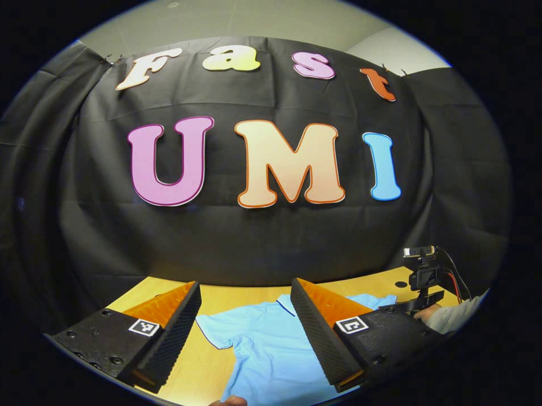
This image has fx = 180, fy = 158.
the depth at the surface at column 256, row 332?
Looks like 12.3 in.
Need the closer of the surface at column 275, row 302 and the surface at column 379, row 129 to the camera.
The closer one is the surface at column 275, row 302.
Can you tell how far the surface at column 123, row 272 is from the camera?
I'd say 18.3 in.
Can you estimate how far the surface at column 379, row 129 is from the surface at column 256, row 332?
Best guess: 33.2 in.
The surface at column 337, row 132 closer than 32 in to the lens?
yes
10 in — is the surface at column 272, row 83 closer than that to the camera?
no
